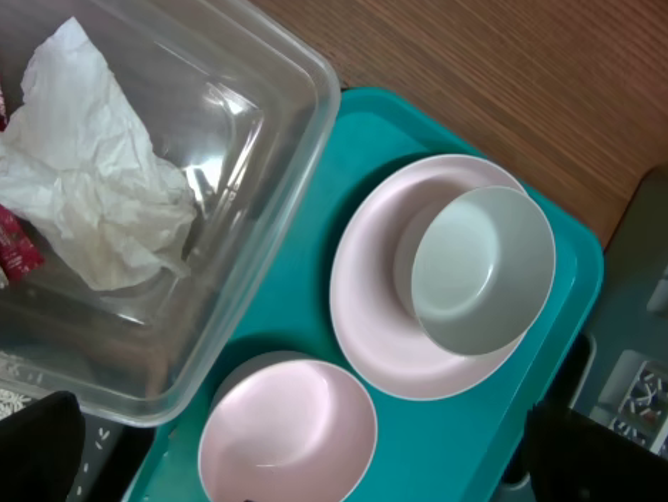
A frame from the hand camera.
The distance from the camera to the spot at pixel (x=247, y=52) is 26.9 cm.
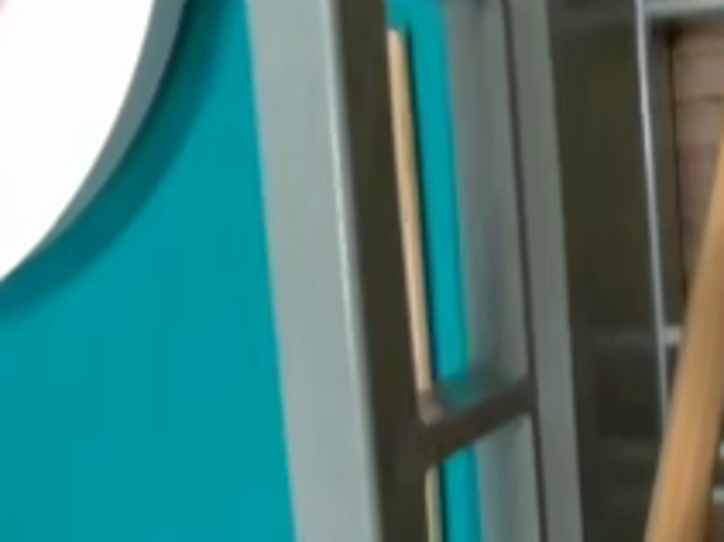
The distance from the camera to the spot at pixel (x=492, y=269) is 13.7 cm.
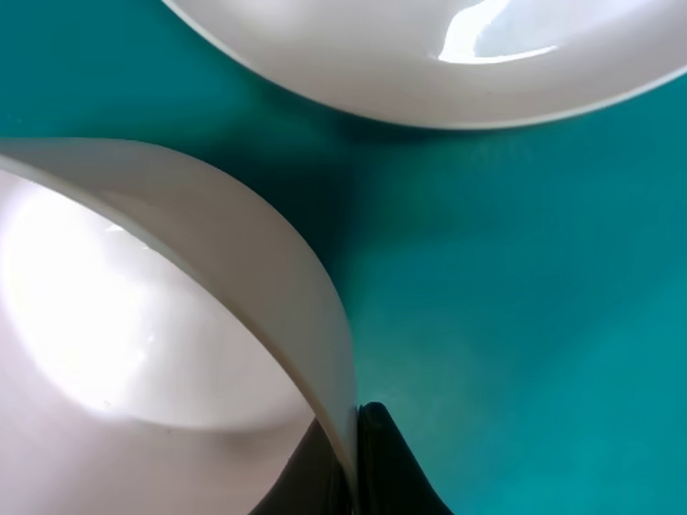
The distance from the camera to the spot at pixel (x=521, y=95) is 10.5 cm.
